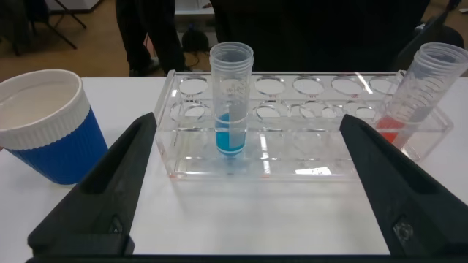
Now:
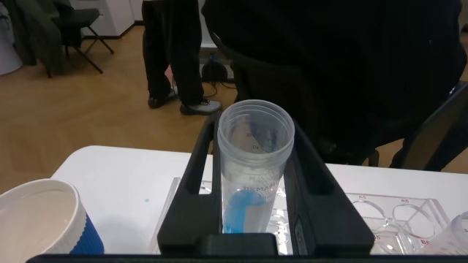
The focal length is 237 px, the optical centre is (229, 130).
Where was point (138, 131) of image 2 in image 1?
hidden
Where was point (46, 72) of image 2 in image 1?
[13, 50]
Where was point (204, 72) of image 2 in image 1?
[184, 42]
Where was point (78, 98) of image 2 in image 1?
hidden
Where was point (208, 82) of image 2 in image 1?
[189, 51]
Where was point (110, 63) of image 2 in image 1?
[83, 38]
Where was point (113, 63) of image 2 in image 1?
[87, 38]
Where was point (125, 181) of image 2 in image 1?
[118, 102]
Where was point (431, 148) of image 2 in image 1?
hidden
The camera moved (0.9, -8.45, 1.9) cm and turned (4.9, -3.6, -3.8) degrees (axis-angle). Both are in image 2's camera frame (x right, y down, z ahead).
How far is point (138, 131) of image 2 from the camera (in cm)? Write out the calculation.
In image 1: hidden, so can't triangulate
Estimated depth ≈ 144.8 cm
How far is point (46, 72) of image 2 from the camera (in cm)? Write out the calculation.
In image 1: (13, 50)
Lens distortion: small
With the camera's turn undone = (13, 50) rotated by (-4.9, 3.6, 3.8) degrees = (48, 63)
Shift in y = 63 − 72 = -9 px, too small to triangulate
Estimated depth ≈ 203.3 cm
